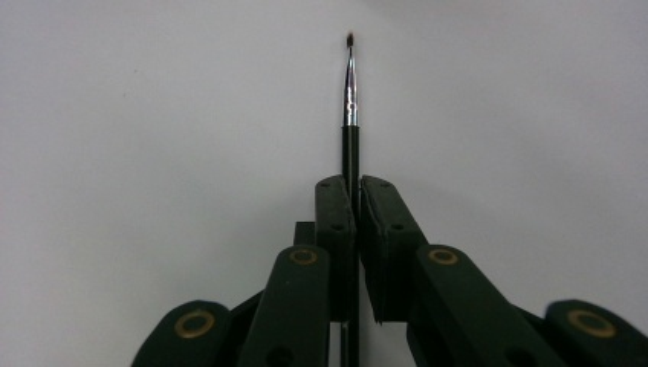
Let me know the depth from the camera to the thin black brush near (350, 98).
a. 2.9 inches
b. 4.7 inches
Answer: b.
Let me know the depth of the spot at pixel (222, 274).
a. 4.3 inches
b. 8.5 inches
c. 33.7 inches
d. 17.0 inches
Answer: a.
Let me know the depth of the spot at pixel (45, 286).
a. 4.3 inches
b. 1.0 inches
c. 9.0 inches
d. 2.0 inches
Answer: a.
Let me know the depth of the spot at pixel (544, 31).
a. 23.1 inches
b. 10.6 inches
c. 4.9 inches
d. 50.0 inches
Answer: c.
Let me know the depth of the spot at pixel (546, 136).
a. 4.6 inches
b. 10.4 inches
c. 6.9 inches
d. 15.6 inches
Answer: a.
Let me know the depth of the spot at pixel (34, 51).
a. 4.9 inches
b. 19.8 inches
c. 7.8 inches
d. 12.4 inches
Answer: a.
